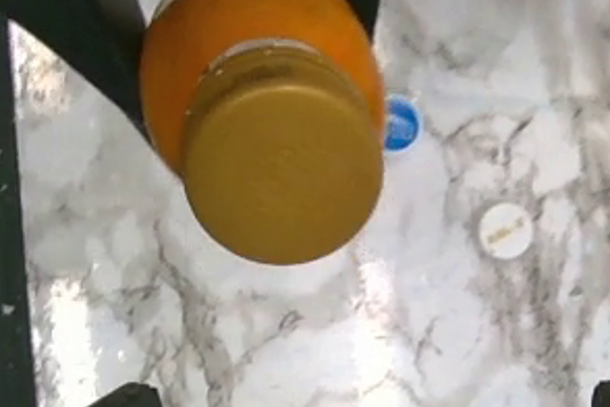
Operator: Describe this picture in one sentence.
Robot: An orange container with a round brownish-gold lid is seen from above over a marble-patterned surface, with a small blue cap and a small white disc nearby.
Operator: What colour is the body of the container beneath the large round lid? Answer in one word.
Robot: Orange
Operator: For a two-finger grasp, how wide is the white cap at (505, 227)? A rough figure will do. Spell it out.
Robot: three centimetres
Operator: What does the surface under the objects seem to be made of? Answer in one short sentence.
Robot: It looks like marble or a marble-patterned material.
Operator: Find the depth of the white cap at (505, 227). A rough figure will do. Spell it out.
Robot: forty-one centimetres
